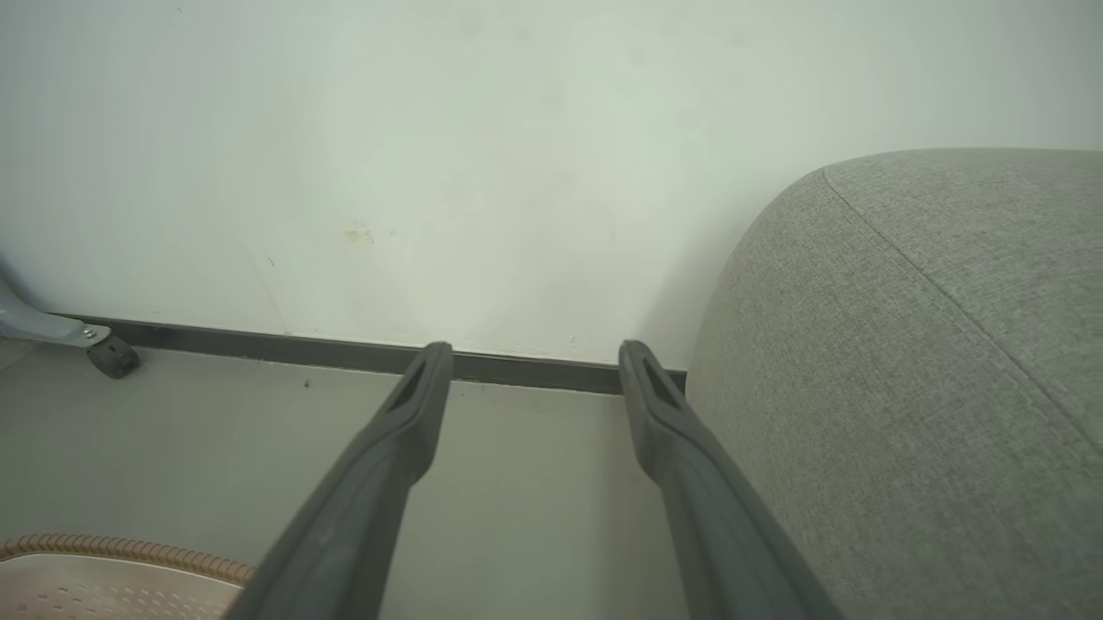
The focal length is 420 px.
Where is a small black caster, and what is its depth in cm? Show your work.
Location: (113, 355)
Edges: (103, 341), (126, 375)
Apparent size = √((126 − 103)² + (375 − 341)²) = 41 px
Actual size ≈ 5.4 cm
Distance = focal length × actual size ÷ apparent size = 420 × 5.4 ÷ 41 = 55.3 cm
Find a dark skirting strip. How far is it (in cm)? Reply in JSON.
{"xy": [259, 345], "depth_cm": 57.0}
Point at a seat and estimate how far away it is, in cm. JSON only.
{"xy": [904, 387], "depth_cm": 14.4}
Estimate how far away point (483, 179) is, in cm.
37.6
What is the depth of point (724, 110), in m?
0.309
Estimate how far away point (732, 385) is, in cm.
27.4
